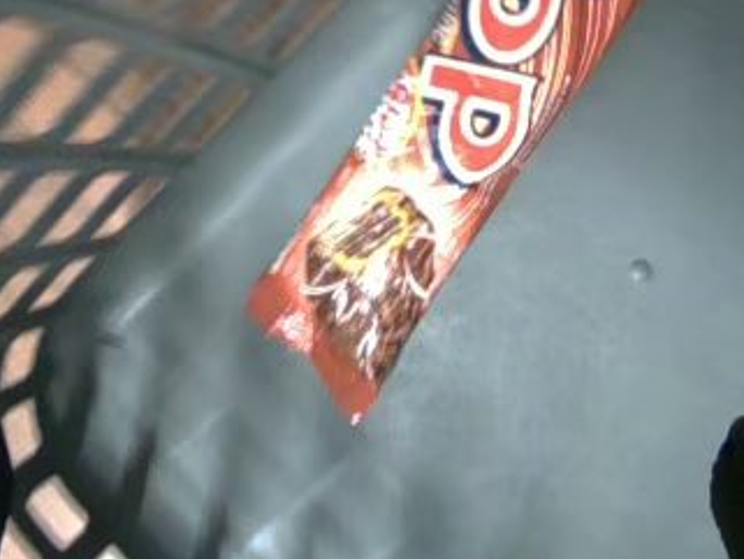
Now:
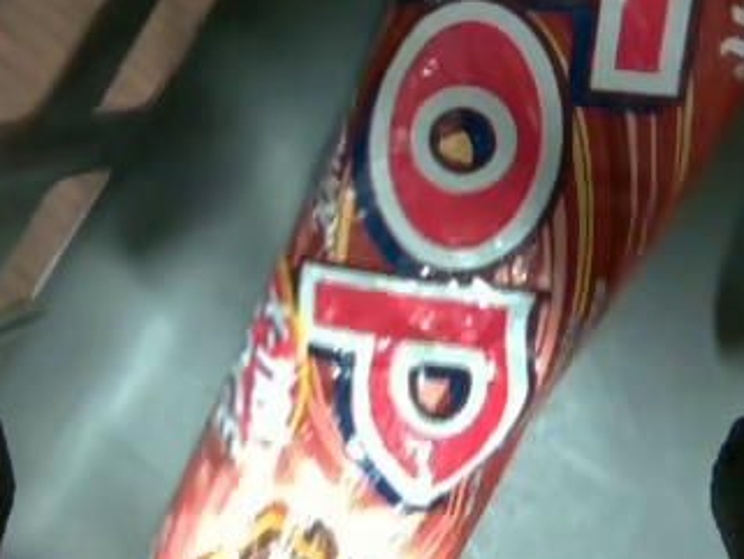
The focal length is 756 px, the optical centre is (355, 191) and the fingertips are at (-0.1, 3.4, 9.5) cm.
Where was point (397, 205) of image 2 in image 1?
[480, 28]
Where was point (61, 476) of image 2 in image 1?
[243, 193]
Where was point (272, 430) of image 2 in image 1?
[392, 143]
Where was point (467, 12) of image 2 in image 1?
out of view
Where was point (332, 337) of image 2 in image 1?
[436, 93]
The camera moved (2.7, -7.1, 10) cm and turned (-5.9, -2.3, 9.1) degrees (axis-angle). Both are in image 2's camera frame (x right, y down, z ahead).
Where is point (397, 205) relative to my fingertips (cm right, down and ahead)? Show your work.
In image 1: (480, 28)
Lens distortion: small
Without the rotation = (480, 28) rotated by (5.9, 2.3, -9.1) degrees = (481, -78)
Shift in y = -78 − 205 = -283 px
Pixels from centre = -78 − 191 = -269 px
Depth = (focal length × move down − pixels from centre × move ahead) ÷ shift = (756 × (-7.1) − (-269) × 10) ÷ (-283) = (-5367.6 − (-2690)) ÷ (-283) = -2677.6 ÷ (-283) = 9.5 cm
Right of the camera = (x − centre x) × depth ÷ focal length = (397 − 355) × 9.5 ÷ 756 = 0.5 cm
Down from the camera = (y − centre y) × depth ÷ focal length = (205 − 191) × 9.5 ÷ 756 = 0.2 cm
Offset = (right, down, depth) − fingertips = (0.5, 0.2, 9.5) − (-0.1, 3.4, 9.5) = (0.6, -3.2, 0.0) cm
Would the fingertips close on that exact spot? no
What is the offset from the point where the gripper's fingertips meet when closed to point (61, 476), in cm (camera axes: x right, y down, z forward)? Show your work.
In image 1: (243, 193)
Lens distortion: small
Without the rotation = (243, 193) rotated by (5.9, 2.3, -9.1) degrees = (269, 131)
Shift in y = 131 − 476 = -345 px
Pixels from centre = 131 − 191 = -60 px
Depth = (focal length × move down − pixels from centre × move ahead) ÷ shift = (756 × (-7.1) − (-60) × 10) ÷ (-345) = (-5367.6 − (-600)) ÷ (-345) = -4767.6 ÷ (-345) = 13.8 cm
Right of the camera = (x − centre x) × depth ÷ focal length = (61 − 355) × 13.8 ÷ 756 = -5.4 cm
Down from the camera = (y − centre y) × depth ÷ focal length = (476 − 191) × 13.8 ÷ 756 = 5.2 cm
Offset = (right, down, depth) − fingertips = (-5.4, 5.2, 13.8) − (-0.1, 3.4, 9.5) = (-5.3, 1.8, 4.3) cm
Would the fingertips close on that exact spot? no
